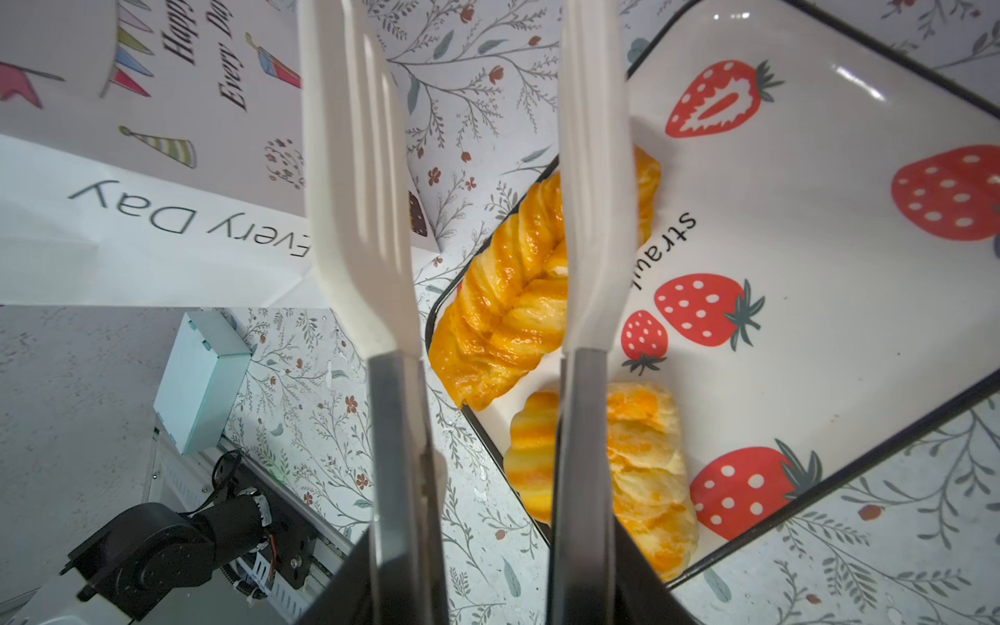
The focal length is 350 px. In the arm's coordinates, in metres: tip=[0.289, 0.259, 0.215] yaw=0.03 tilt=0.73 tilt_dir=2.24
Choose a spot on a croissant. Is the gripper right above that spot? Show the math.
Croissant: at (501, 324)
Going straight down, the gripper lands at: (604, 406)
Gap right in the image ≈ -0.078 m
Gap up in the image ≈ 0.053 m
Image right, in the arm's axes = (cos(yaw), sin(yaw)) = (cos(0.03), sin(0.03)) = (1.000, 0.030)
Image up, in the arm's axes = (-sin(yaw), cos(yaw)) = (-0.030, 1.000)
Move = gap right * image right + gap up * image up = -0.078 * (1.000, 0.030) + 0.053 * (-0.030, 1.000) = (-0.080, 0.051) m
Target = tip + move = (0.289, 0.259) + (-0.080, 0.051) = (0.209, 0.310) m
Distance to move = sqrt((-0.080)^2 + 0.051^2) = 0.095 m
Lined up (within 0.02 m)? 0.095 >= 0.02, so no
